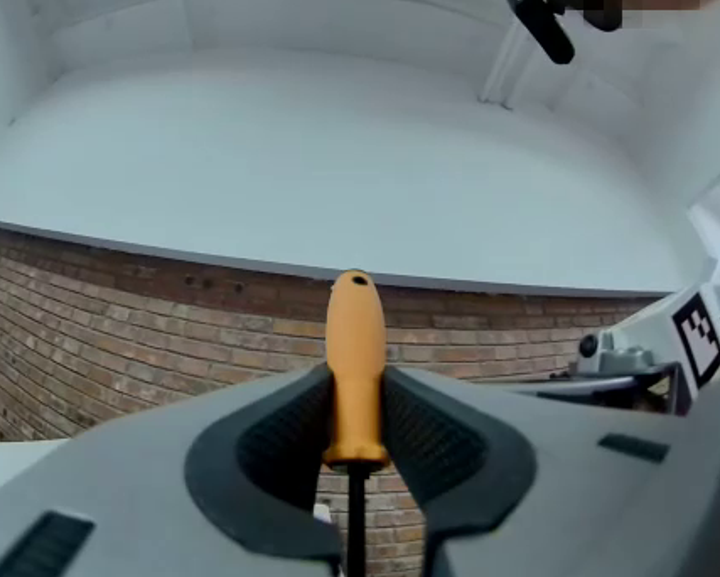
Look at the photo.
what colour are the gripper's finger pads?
the finger pads are black.
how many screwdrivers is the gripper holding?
it's holding one screwdriver.
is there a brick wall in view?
yes, there is
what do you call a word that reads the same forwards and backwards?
a palindrome
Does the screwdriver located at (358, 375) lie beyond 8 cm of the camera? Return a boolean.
True
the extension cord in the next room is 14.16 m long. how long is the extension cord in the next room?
it's 14.16 m long.
